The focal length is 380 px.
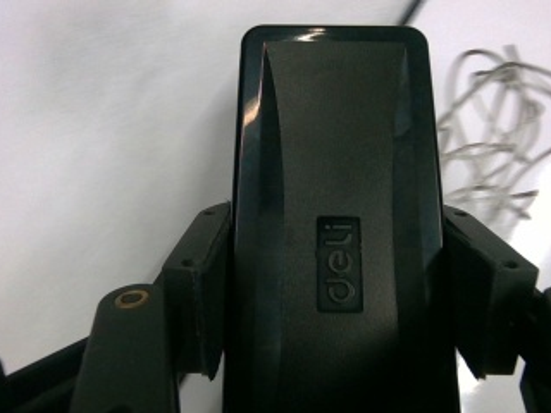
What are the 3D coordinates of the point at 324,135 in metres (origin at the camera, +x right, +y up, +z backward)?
(0.011, 0.016, -0.081)

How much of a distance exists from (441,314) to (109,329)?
6.0cm

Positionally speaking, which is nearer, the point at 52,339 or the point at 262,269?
the point at 262,269

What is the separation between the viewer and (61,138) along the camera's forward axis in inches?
5.38

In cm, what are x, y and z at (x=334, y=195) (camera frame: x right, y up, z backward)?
(1.3, 0.2, -7.8)

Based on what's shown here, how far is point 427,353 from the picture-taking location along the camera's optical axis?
0.070 meters

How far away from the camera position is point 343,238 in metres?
0.076

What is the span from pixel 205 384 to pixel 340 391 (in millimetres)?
46

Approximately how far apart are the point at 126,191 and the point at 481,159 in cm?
11.7

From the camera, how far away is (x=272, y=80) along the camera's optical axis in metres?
0.085

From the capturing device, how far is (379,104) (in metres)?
0.082

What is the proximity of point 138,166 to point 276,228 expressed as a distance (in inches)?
2.90

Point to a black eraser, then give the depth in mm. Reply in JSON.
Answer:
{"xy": [333, 155], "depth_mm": 80}

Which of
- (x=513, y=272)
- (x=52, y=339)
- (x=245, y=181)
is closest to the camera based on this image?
(x=513, y=272)

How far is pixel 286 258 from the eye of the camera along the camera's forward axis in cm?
7.6

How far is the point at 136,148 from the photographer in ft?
0.436

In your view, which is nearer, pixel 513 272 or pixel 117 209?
pixel 513 272

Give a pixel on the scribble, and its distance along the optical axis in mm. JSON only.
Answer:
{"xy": [505, 136], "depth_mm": 116}

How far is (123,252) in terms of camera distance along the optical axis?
0.124 meters
